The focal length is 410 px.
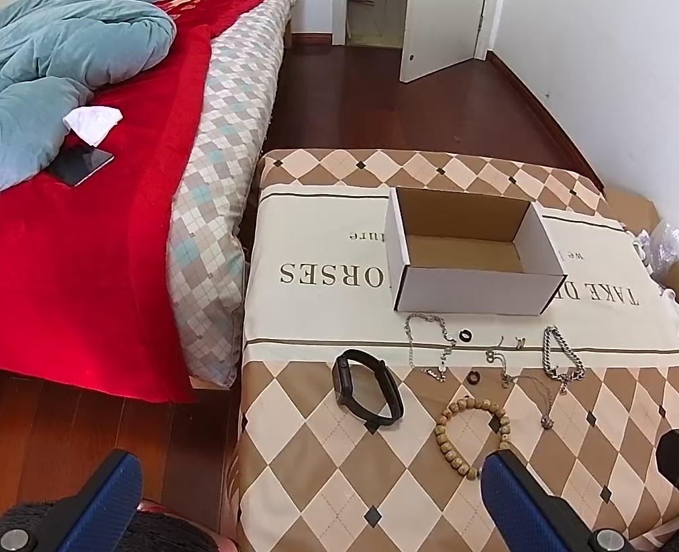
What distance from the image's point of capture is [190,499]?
677 mm

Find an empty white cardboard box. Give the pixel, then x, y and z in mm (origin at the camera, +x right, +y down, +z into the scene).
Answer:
(475, 272), at (135, -5, 396)

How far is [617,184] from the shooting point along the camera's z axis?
1.223m

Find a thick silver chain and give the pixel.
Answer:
(562,354)

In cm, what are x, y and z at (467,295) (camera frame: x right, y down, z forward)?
(13.5, 1.8, 41.8)

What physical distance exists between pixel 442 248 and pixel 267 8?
46.30 inches

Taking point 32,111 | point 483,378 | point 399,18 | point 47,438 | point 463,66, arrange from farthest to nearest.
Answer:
point 399,18, point 463,66, point 47,438, point 32,111, point 483,378

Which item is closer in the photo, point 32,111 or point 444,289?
point 444,289

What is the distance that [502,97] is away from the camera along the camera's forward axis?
6.174ft

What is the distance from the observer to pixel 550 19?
1.478 meters

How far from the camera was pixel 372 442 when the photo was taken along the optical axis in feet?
1.118

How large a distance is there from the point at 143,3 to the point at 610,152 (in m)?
1.528

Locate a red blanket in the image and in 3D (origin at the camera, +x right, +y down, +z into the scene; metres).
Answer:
(37, 251), at (-0.392, -0.046, 0.435)

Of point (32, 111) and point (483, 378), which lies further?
point (32, 111)

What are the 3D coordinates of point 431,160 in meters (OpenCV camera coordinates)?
(0.144, -0.182, 0.621)

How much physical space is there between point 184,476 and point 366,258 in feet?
1.897

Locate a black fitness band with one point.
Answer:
(366, 389)

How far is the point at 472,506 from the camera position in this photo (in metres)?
0.305

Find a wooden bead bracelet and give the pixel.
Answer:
(474, 429)

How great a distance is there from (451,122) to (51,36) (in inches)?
58.37

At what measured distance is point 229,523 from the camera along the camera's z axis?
657 millimetres

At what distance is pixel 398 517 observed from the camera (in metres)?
0.299
